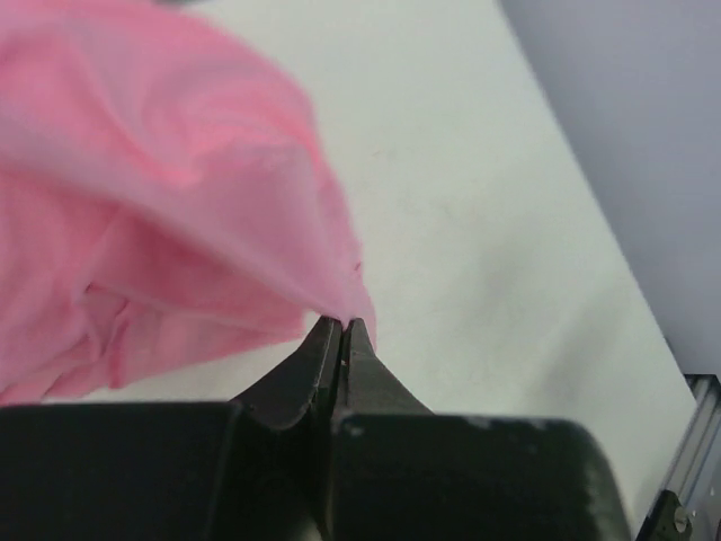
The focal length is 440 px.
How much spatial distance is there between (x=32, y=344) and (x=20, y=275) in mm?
35

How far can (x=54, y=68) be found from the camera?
22.8 cm

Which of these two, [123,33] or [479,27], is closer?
[123,33]

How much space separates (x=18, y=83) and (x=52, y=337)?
0.130m

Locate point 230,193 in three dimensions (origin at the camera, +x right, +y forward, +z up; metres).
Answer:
(-0.076, 0.264, 0.049)

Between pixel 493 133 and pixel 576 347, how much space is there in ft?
0.854

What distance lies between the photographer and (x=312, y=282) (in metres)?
0.297

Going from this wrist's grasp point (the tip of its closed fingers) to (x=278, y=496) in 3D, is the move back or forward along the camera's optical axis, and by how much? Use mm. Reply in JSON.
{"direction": "back", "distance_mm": 94}

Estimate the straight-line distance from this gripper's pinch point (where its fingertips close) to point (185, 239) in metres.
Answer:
0.144

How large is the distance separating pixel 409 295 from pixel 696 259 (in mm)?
443

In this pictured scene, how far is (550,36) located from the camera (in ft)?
1.805

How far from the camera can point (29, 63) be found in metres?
0.225

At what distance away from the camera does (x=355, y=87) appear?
1.278 feet

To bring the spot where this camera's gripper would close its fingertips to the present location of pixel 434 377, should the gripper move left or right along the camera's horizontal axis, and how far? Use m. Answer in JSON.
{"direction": "right", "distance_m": 0.073}

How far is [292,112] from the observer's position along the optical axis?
32.3cm

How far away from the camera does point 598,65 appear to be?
0.532 m

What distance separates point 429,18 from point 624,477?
565 millimetres

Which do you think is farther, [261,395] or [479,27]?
[479,27]

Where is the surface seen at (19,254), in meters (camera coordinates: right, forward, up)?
(-0.170, 0.219, 0.011)

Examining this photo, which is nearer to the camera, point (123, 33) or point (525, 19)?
point (123, 33)

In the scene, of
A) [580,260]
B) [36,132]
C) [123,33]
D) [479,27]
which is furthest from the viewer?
[580,260]

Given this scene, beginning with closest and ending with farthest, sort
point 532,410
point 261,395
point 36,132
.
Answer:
point 261,395
point 36,132
point 532,410

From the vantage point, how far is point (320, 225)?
1.046 ft

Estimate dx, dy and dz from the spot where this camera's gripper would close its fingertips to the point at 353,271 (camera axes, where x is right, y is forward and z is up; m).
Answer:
(0.001, 0.209, 0.021)

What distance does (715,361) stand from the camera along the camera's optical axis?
0.636 metres

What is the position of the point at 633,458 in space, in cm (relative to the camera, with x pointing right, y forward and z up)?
(33.8, 53.6, -22.4)

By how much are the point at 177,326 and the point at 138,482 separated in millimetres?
249
